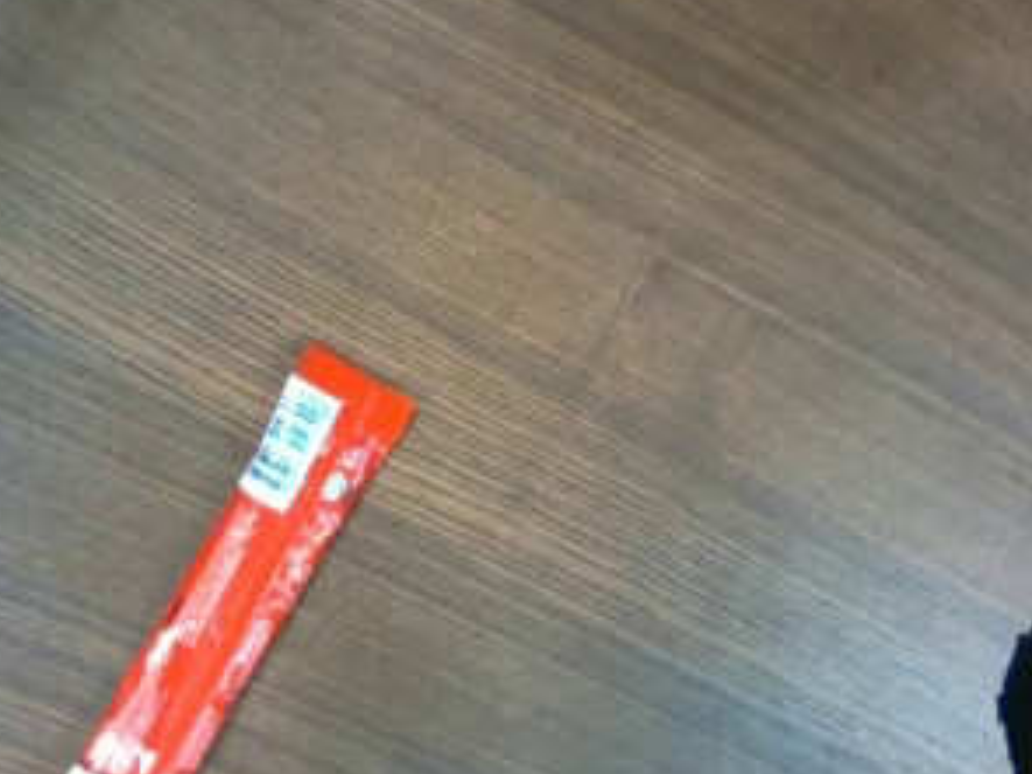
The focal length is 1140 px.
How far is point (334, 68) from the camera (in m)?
0.31
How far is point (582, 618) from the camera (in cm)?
33.0
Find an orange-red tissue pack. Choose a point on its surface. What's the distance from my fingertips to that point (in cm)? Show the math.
Where the fingertips would meet: at (438, 675), depth ~ 9.5 cm
Orange-red tissue pack: at (344, 415), depth ~ 31.4 cm
Forward = object depth - fingertip depth = 31.4 - 9.5 = 21.9 cm
Right of the fingertips ~ -2.8 cm
Down from the fingertips ~ 0.5 cm
Total distance = sqrt(forward**2 + right**2 + down**2) = sqrt(21.9**2 + (-2.8)**2 + 0.5**2) = 22.1 cm
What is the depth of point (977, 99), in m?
0.36
